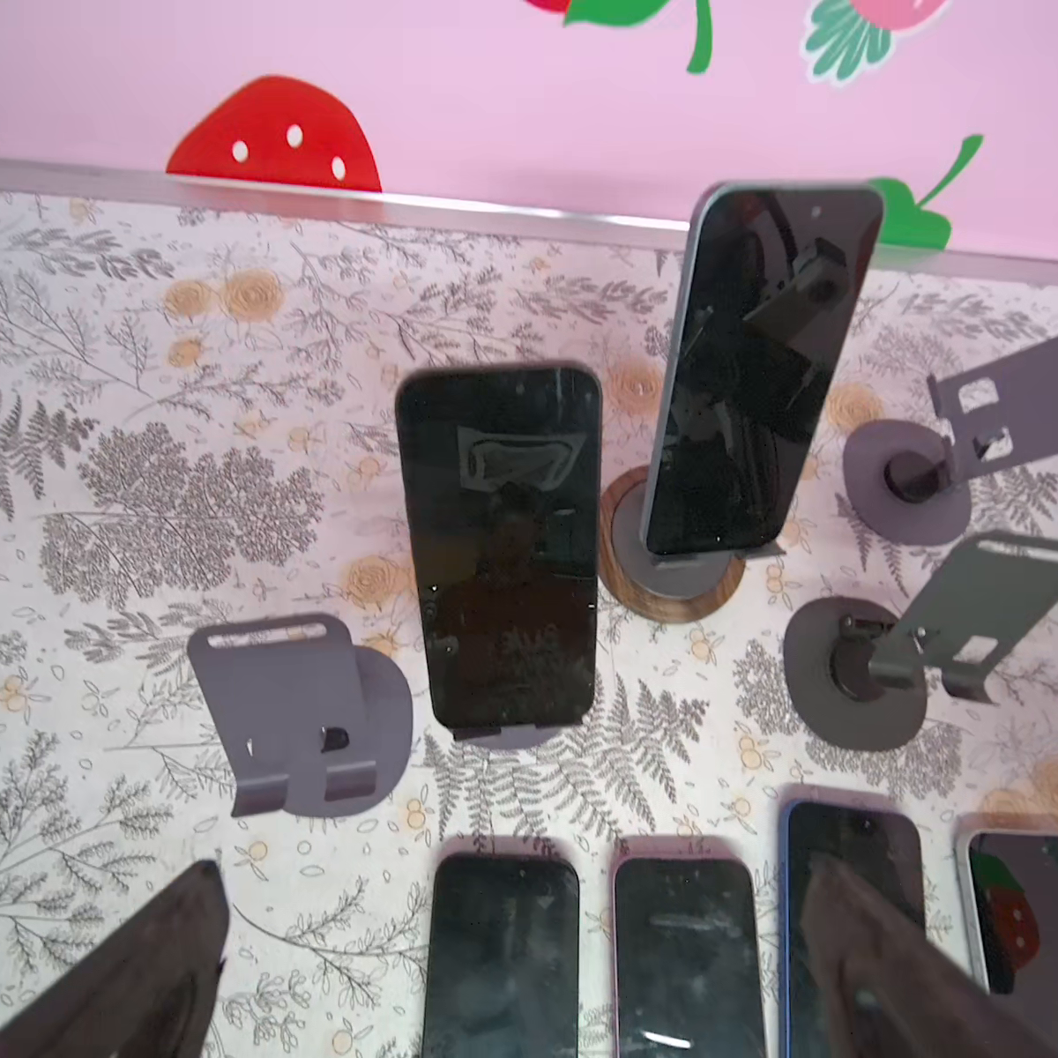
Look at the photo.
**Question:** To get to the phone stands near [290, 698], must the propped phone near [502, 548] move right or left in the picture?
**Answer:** Left.

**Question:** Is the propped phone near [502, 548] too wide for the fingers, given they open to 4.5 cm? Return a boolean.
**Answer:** True

